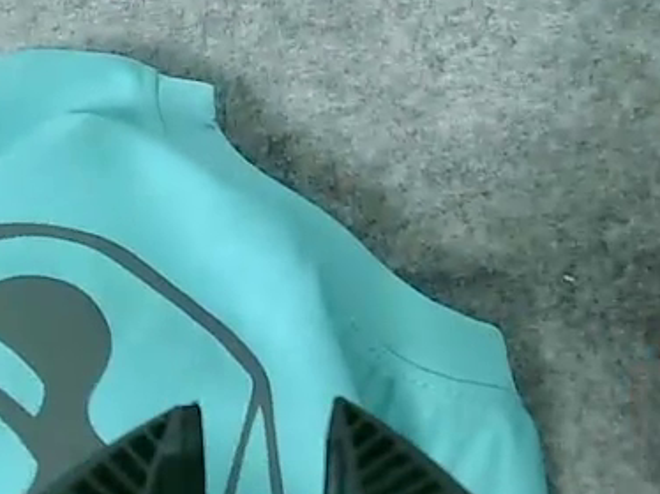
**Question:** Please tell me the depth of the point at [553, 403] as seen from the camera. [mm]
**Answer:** 240

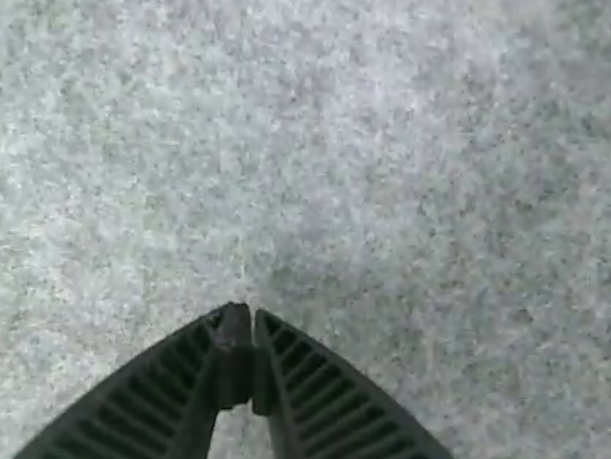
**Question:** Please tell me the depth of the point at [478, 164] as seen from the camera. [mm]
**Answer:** 141

